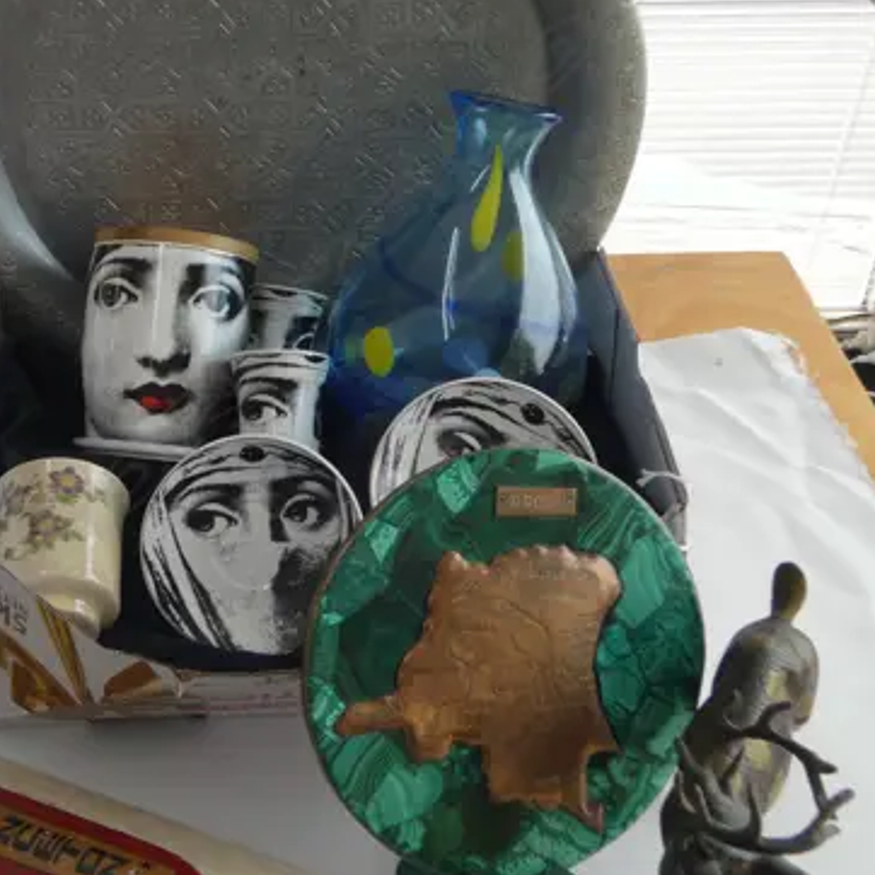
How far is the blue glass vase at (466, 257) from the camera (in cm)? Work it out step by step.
Opposite edges: (455, 93), (453, 378)
Physical span ~ 15.9 cm
Span in pixels = sqrt((455 - 453)**2 + (378 - 93)**2) = 285 px
Focal length ~ 1430 px
Distance = focal length * physical span / span in pixels = 1430 * 15.9 / 285 = 79.8 cm
